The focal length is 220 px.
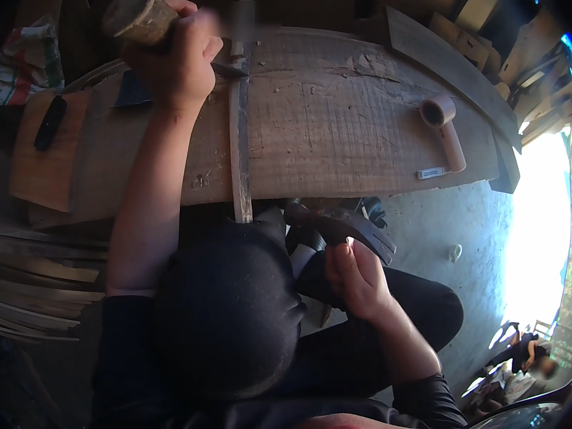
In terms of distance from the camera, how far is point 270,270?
0.588ft

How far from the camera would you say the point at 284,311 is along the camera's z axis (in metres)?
0.17

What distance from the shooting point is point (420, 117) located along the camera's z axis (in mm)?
353

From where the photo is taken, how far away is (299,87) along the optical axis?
1.036ft

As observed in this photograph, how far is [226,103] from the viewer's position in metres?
0.30

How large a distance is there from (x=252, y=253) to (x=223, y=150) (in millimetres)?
189

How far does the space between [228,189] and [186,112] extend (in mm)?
159

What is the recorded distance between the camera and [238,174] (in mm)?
299

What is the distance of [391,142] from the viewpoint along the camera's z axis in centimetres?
34.7

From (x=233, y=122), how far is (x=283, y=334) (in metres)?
0.27

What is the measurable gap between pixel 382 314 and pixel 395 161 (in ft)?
0.84

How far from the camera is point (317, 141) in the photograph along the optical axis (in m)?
0.33

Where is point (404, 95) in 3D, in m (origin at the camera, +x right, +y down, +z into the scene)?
(0.236, -0.237, 0.347)

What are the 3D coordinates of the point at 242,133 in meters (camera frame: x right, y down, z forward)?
(-0.062, -0.115, 0.297)

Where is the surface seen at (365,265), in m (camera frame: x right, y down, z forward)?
(0.093, 0.059, 0.241)

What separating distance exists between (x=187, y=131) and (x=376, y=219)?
0.64 metres

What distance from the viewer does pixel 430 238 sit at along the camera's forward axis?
744mm
